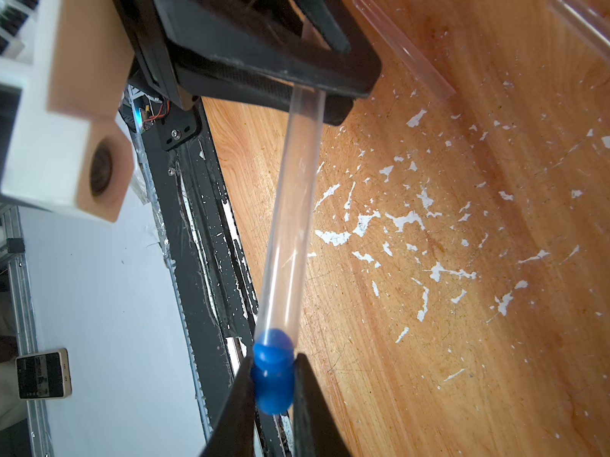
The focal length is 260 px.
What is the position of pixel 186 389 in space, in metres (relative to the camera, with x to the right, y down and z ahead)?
(-0.168, 0.211, 0.345)

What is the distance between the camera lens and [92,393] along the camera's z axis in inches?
15.80

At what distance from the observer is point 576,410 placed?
0.236m

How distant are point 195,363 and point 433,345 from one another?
29.3cm

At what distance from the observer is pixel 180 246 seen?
352 millimetres

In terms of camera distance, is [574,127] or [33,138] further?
[574,127]

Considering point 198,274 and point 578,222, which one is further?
point 198,274

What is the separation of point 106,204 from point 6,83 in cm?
3.8

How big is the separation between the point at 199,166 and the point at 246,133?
0.275 ft

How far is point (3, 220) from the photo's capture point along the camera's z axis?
50.3 centimetres

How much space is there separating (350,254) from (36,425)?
0.681 metres

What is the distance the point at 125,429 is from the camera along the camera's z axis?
37.8cm

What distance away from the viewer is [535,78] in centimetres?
24.5

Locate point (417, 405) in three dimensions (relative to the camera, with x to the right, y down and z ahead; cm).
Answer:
(10.7, 16.0, 26.7)

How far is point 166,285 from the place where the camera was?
14.11 inches

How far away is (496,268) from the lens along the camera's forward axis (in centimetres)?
25.1

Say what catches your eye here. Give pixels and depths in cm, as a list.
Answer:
- blue stopper (273, 371): 8.1 cm

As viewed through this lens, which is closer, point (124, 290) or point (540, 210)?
point (540, 210)
